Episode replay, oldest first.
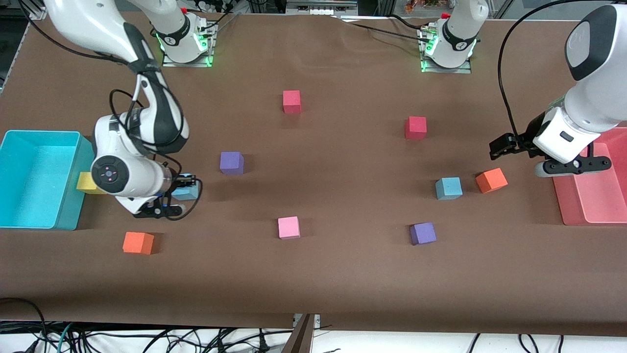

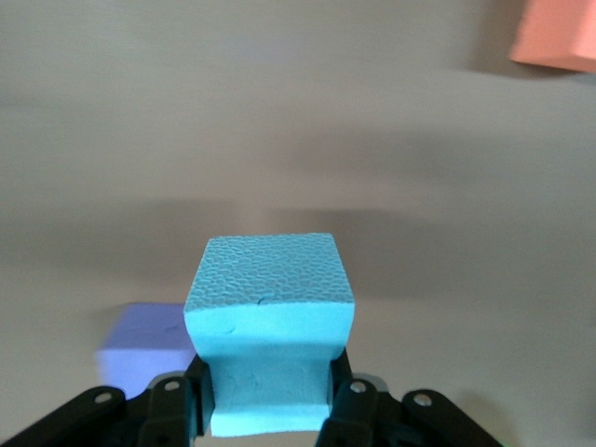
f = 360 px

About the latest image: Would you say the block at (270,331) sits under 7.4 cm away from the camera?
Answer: no
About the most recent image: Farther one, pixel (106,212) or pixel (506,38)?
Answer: pixel (106,212)
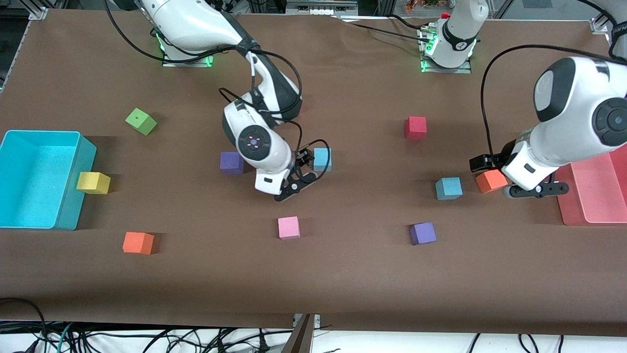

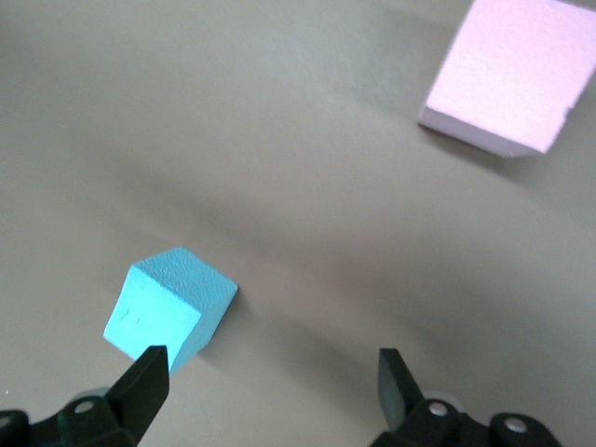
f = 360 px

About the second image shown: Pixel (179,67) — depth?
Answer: about 24.2 cm
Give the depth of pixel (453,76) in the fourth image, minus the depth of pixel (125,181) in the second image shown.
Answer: -8.5 cm
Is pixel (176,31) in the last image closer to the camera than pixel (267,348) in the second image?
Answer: no
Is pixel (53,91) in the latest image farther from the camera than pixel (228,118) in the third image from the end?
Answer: yes
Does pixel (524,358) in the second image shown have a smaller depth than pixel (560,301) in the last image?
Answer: no
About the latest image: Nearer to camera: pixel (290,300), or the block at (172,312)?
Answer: the block at (172,312)
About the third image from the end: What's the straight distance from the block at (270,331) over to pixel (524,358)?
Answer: about 33.1 cm
